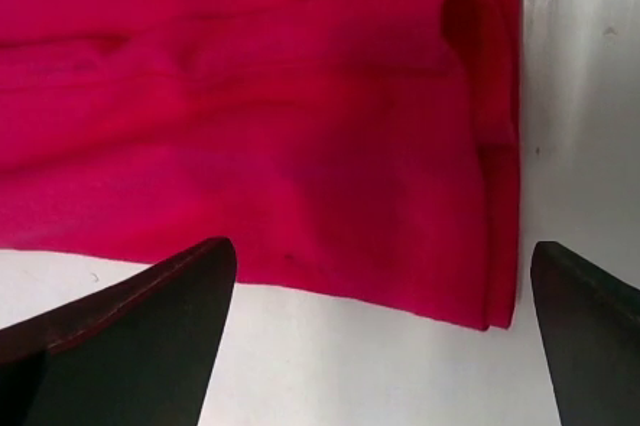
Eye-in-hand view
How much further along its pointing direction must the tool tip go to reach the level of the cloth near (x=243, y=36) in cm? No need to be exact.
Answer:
6 centimetres
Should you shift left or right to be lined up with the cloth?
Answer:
left
